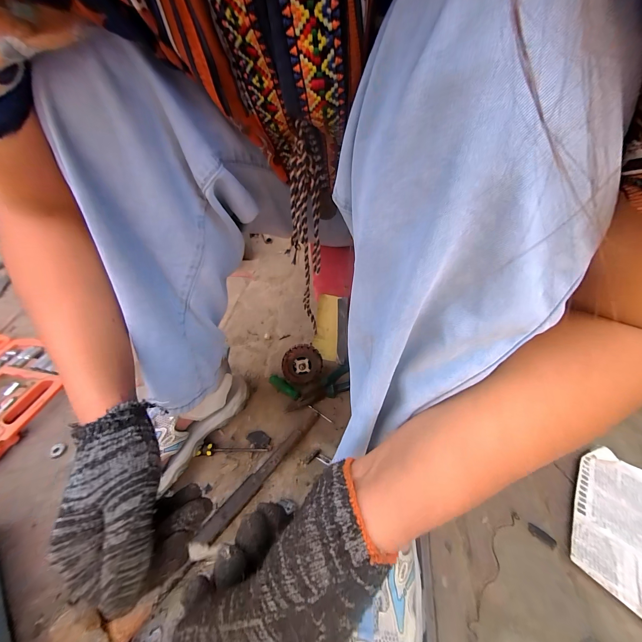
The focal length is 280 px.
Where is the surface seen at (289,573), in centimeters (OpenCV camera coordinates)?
(-1.5, 12.0, 13.1)

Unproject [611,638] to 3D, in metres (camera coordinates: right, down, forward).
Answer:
(0.312, 0.341, 0.296)

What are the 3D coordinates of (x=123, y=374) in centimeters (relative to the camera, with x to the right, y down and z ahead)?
(-17.8, 4.8, 24.8)

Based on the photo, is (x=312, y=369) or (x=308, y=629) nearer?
(x=308, y=629)

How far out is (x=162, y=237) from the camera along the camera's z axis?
23.8 cm

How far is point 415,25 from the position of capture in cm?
10.7

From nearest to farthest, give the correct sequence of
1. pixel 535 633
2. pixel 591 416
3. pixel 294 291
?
pixel 591 416 < pixel 535 633 < pixel 294 291

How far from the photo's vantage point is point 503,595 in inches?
12.76

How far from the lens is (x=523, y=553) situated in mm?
348

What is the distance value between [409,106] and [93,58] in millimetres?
194

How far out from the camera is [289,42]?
0.14m

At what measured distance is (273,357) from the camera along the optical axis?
0.59 metres

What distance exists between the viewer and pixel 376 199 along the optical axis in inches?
5.66

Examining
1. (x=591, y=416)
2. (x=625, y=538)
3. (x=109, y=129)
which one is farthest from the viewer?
(x=625, y=538)

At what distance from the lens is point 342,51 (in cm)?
14.1

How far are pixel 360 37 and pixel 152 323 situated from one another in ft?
0.88

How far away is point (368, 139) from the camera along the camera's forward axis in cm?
14.6

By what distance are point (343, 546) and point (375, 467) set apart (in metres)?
0.04

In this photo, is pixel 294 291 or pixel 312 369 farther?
pixel 294 291

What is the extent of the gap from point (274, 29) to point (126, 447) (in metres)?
0.27

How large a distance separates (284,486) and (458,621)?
249 mm

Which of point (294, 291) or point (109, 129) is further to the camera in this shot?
point (294, 291)

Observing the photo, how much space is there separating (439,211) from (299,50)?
0.371ft
